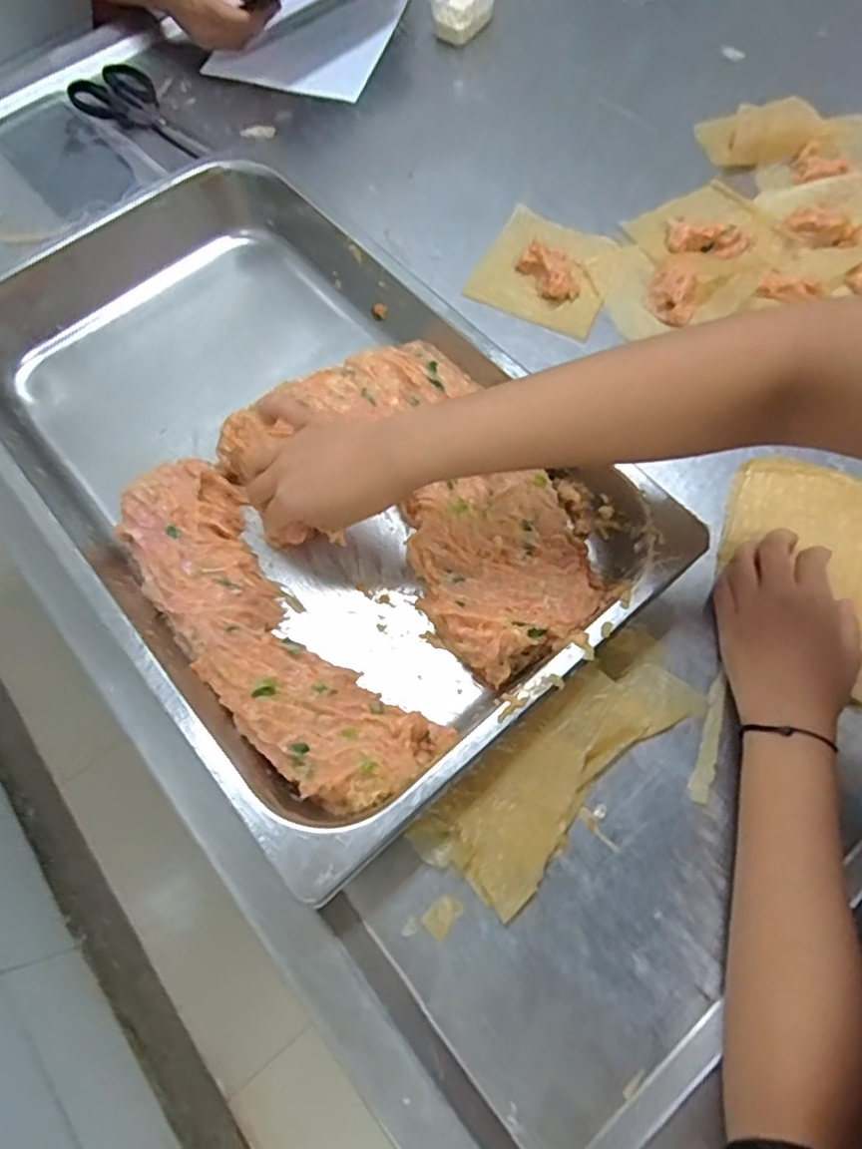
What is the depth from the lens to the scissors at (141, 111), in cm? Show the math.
Opposite edges: (66, 92), (205, 149)
Real size across the view ≈ 15.4 cm
Size in the image = √((205 - 66)² + (149 - 92)²) = 150 px
Focal length ≈ 650 px
Depth = focal length · real size / size in the image = 650 · 15.4 / 150 = 66.7 cm
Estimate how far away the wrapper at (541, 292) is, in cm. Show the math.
Opposite edges: (480, 261), (601, 307)
Real size across the view ≈ 11.6 cm
Size in the image = √((601 - 480)² + (307 - 261)²) = 129 px
Depth = focal length · real size / size in the image = 650 · 11.6 / 129 = 58.4 cm
